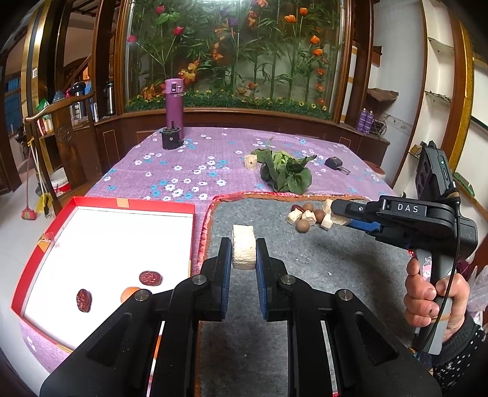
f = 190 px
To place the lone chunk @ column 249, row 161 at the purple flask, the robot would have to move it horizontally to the left in the image.
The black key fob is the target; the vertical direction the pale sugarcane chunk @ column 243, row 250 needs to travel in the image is up.
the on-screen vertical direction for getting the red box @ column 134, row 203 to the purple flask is up
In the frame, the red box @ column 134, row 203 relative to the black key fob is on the left.
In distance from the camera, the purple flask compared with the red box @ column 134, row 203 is farther.
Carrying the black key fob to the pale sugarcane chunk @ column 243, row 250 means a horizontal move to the left in the frame.
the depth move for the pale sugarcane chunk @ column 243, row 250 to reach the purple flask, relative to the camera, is farther
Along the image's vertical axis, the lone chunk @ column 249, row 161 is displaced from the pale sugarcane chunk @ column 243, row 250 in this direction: up.
